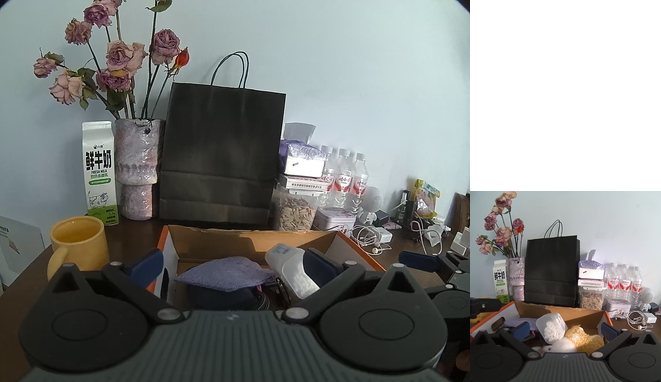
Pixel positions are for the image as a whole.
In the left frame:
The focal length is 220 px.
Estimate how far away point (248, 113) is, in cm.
44.5
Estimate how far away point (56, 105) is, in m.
0.476
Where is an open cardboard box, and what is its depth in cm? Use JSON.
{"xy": [253, 238], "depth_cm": 37.3}
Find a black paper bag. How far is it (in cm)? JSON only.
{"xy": [220, 156], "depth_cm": 46.9}
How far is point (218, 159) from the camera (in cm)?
47.1
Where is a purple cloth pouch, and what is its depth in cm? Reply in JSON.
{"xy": [225, 273], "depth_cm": 27.3}
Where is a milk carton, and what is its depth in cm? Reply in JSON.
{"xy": [100, 173], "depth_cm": 40.2}
